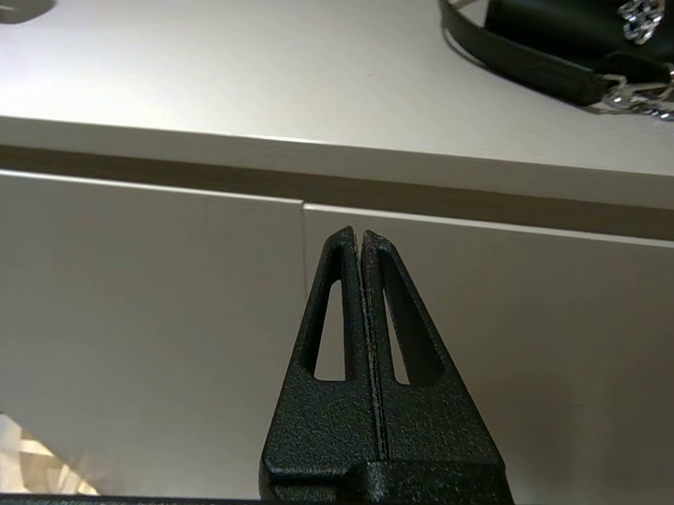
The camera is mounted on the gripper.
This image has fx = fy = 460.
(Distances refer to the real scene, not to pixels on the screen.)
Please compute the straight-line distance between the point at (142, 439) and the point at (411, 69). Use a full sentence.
A string stretched from the point at (142, 439) to the point at (411, 69) would measure 0.642 meters.
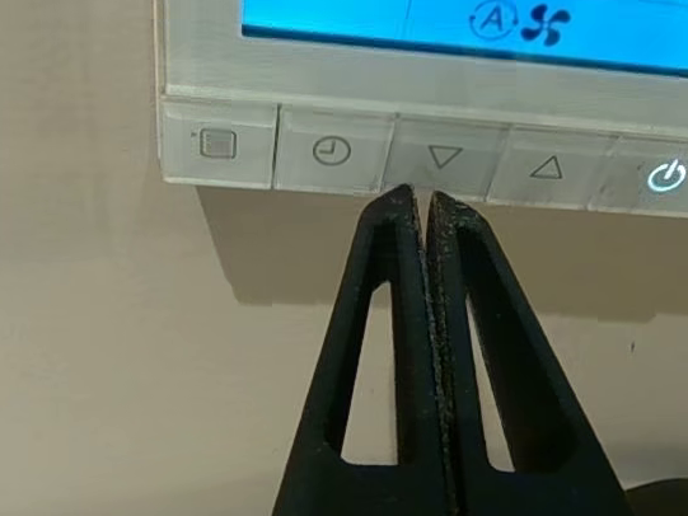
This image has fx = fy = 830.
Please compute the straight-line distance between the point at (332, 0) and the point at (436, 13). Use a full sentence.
A string stretched from the point at (332, 0) to the point at (436, 13) would measure 0.014 meters.
